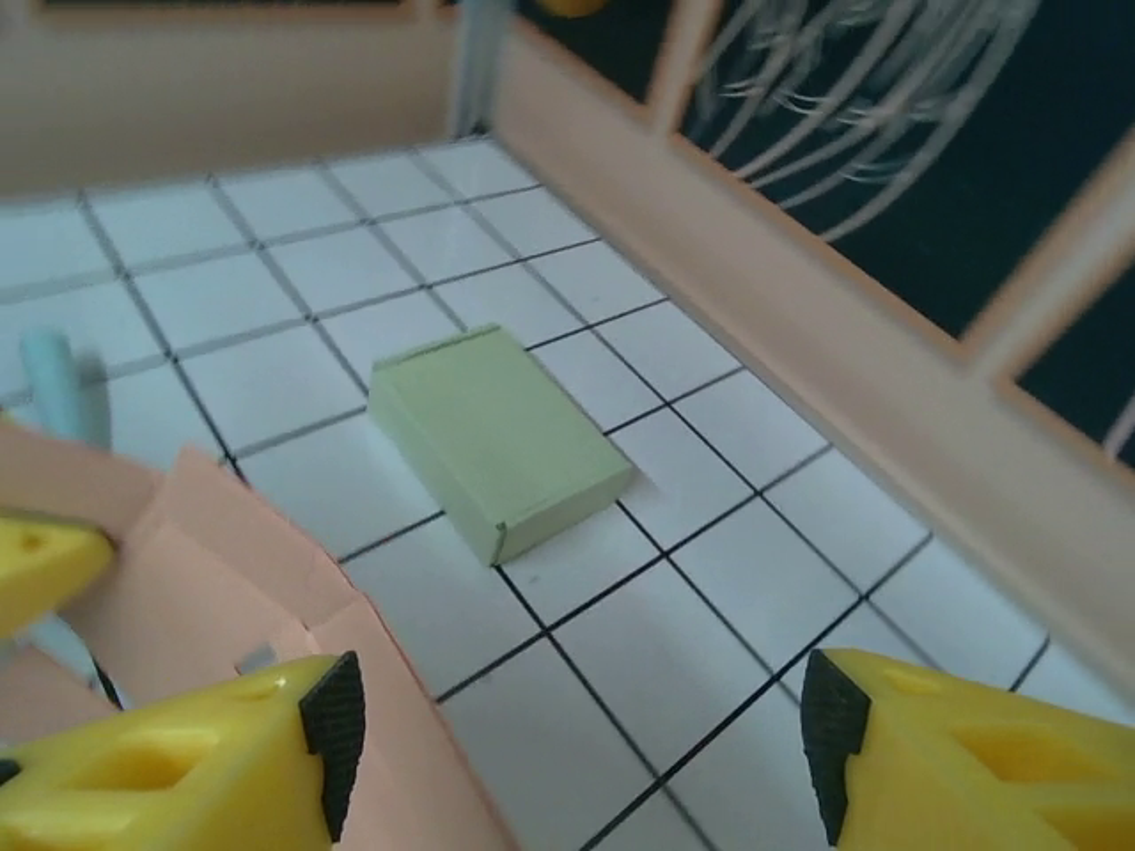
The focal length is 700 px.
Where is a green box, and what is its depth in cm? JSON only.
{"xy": [518, 465], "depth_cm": 42.8}
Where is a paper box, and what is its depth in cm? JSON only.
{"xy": [215, 585], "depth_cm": 17.8}
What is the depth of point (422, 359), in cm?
46.9
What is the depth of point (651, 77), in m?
0.629
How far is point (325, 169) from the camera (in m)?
0.667
